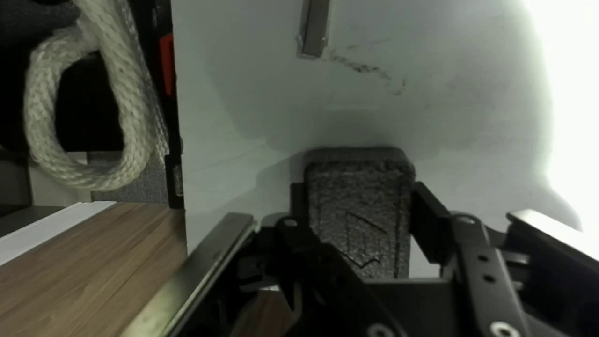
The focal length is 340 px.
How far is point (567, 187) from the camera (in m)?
0.174
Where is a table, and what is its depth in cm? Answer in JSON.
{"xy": [234, 84], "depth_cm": 17.7}
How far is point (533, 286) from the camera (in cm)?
11.7
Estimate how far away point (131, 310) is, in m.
0.606
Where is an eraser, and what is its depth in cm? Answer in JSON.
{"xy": [360, 222], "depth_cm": 16.1}
